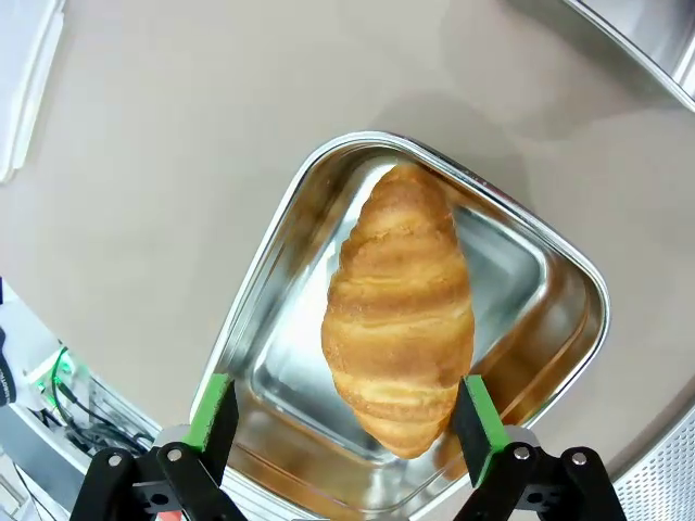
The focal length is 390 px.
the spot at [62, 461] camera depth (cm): 51.9
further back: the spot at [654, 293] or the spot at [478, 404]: spot at [654, 293]
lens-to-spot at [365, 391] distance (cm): 15.8
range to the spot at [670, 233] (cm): 15.1
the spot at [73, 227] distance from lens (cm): 22.9
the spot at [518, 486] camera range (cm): 7.6
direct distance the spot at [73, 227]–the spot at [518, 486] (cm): 28.9
